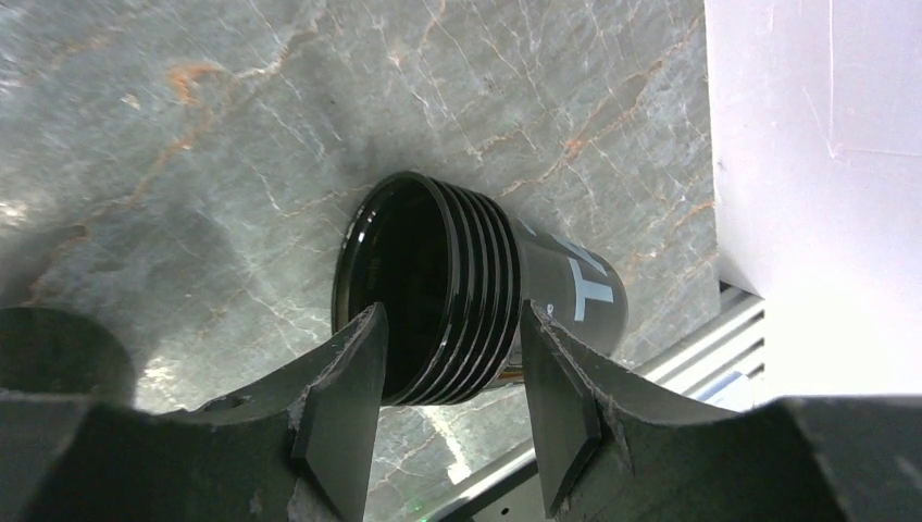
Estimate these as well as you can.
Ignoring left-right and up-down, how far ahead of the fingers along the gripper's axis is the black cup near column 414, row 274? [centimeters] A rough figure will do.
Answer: 5 centimetres
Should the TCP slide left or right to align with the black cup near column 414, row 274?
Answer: Left
